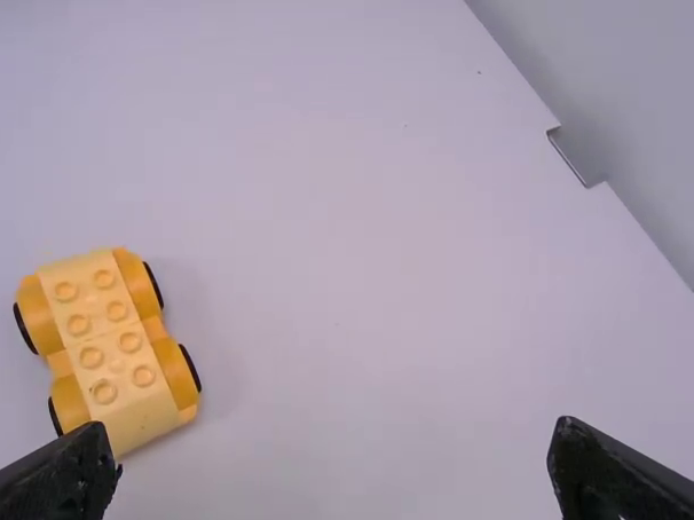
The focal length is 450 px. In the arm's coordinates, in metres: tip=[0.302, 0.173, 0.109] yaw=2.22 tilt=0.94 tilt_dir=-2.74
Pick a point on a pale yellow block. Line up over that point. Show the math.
Pale yellow block: at (84, 286)
Going straight down, the gripper lands at: (242, 474)
Offset right in the picture ≈ -0.079 m
Offset up in the picture ≈ 0.073 m
Picture right, in the arm's axes = (cos(yaw), sin(yaw)) = (cos(2.22), sin(2.22)) = (-0.605, 0.797)
Picture up, in the arm's axes = (-sin(yaw), cos(yaw)) = (-0.797, -0.605)
Move = offset right × picture right + offset up × picture up = -0.079 × (-0.605, 0.797) + 0.073 × (-0.797, -0.605) = (-0.010, -0.107) m
New position = tip + move = (0.302, 0.173) + (-0.010, -0.107) = (0.292, 0.066) m
Length of the move = √((-0.010)² + (-0.107)²) = 0.107 m
Already lined up (within 0.02 m)? 0.107 ≥ 0.02, so no
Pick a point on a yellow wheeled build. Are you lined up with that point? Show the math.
Yellow wheeled build: at (89, 309)
Going straight down, the gripper lands at: (242, 474)
Offset right in the picture ≈ -0.075 m
Offset up in the picture ≈ 0.062 m
Picture right, in the arm's axes = (cos(yaw), sin(yaw)) = (cos(2.22), sin(2.22)) = (-0.605, 0.797)
Picture up, in the arm's axes = (-sin(yaw), cos(yaw)) = (-0.797, -0.605)
Move = offset right × picture right + offset up × picture up = -0.075 × (-0.605, 0.797) + 0.062 × (-0.797, -0.605) = (-0.004, -0.097) m
New position = tip + move = (0.302, 0.173) + (-0.004, -0.097) = (0.298, 0.076) m
Length of the move = √((-0.004)² + (-0.097)²) = 0.097 m
Lined up (within 0.02 m)? 0.097 ≥ 0.02, so no
